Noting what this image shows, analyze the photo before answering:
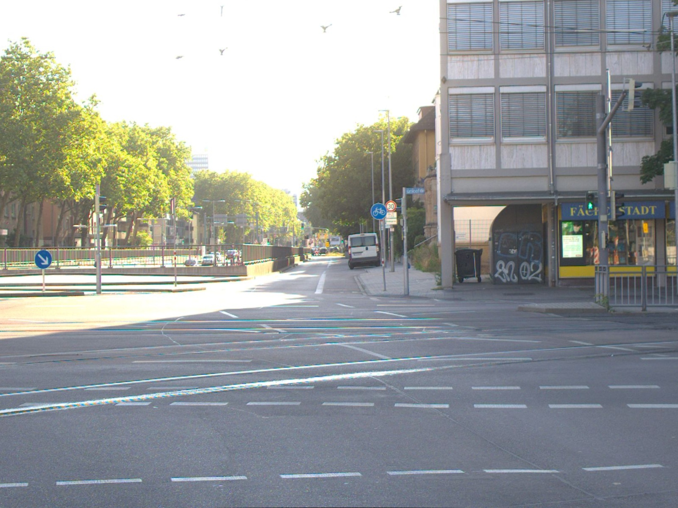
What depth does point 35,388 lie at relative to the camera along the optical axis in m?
15.4

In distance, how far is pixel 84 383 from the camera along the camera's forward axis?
1605 centimetres

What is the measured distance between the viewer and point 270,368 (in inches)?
705

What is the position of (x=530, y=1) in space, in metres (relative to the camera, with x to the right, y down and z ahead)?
(6.51, -8.54, 49.31)

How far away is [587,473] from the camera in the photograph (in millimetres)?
9738

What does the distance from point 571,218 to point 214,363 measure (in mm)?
32219

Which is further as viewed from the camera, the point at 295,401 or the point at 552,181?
the point at 552,181

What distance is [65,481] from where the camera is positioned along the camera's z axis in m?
9.43

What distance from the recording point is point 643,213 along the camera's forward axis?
47566 millimetres

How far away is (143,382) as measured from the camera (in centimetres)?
1610

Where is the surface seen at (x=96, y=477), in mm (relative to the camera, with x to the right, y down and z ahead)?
(-1586, 1454, 9499)

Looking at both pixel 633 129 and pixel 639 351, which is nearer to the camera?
pixel 639 351

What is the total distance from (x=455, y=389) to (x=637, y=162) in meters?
35.4

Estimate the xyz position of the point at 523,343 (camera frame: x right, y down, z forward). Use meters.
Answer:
(2.72, 1.32, 21.41)

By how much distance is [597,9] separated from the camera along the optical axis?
49176mm

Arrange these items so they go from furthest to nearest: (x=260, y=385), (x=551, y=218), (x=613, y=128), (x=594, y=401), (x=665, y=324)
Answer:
(x=551, y=218) > (x=613, y=128) > (x=665, y=324) > (x=260, y=385) > (x=594, y=401)

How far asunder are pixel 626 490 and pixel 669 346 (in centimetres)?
1168

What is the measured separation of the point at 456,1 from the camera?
163ft

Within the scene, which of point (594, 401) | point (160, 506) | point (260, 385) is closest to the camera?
point (160, 506)

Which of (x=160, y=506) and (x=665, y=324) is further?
(x=665, y=324)

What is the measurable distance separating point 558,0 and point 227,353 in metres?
31.8

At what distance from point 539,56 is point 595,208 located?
18.8 ft

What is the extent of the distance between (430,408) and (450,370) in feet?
12.7
